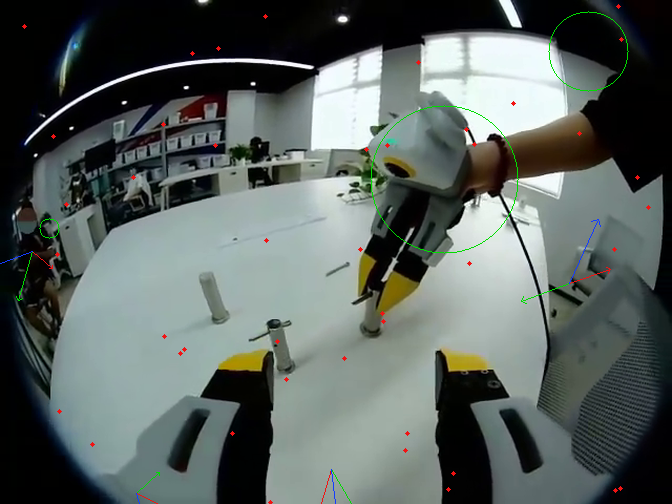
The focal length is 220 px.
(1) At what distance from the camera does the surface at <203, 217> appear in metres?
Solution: That's 0.594 m.
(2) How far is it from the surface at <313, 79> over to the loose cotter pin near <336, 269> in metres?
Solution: 4.890 m
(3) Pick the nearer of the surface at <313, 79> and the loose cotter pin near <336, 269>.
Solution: Should be the loose cotter pin near <336, 269>.
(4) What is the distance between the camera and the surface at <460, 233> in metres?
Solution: That's 0.566 m.
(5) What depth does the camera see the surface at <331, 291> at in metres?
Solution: It's about 0.314 m away.
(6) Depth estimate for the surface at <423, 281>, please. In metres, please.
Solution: That's 0.346 m.
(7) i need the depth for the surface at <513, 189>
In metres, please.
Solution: The surface at <513, 189> sits about 1.733 m away.
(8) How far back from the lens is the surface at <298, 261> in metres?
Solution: About 0.383 m from the camera.
